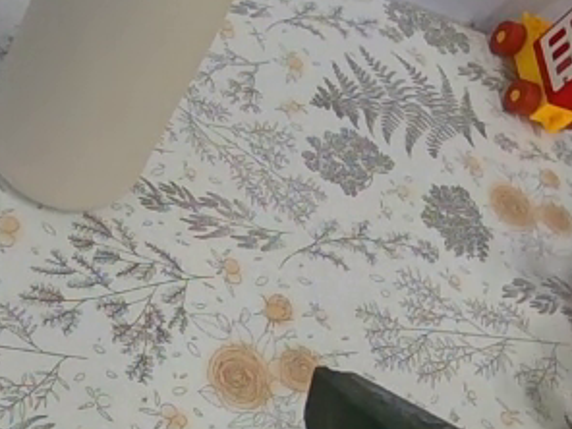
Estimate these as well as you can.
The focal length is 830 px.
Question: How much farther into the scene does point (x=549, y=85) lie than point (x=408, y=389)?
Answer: About 18.8 cm

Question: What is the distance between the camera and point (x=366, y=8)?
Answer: About 71.5 cm

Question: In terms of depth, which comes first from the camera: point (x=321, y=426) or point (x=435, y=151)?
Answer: Point (x=321, y=426)

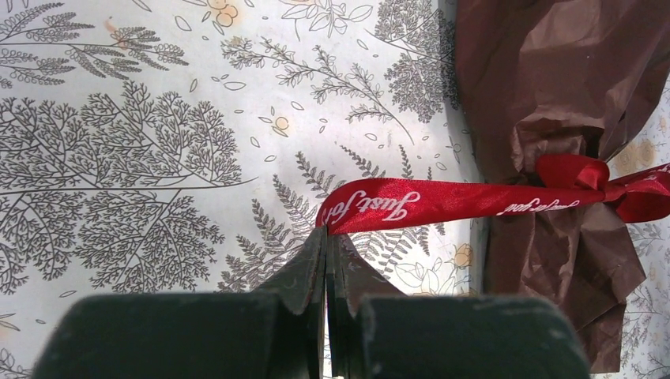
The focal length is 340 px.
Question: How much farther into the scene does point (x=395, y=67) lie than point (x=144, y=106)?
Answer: About 6.2 cm

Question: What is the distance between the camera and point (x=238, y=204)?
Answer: About 18.2 cm

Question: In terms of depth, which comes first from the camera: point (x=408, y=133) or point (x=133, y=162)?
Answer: Point (x=133, y=162)

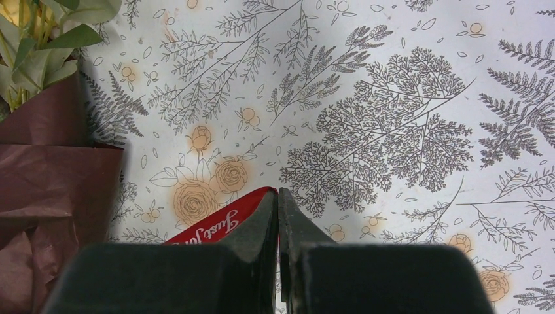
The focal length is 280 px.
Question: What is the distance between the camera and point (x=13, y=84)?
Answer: About 21.5 cm

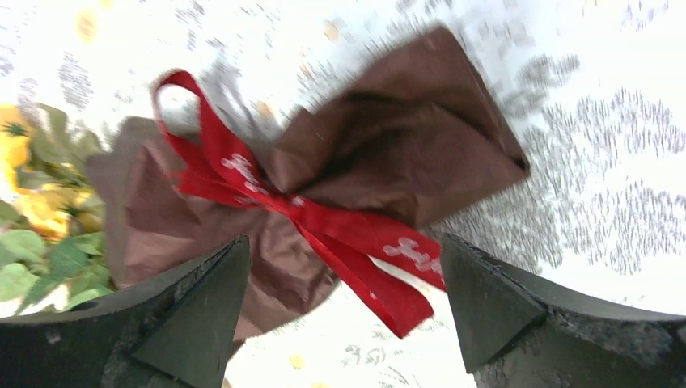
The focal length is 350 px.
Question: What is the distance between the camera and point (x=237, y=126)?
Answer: About 28.3 cm

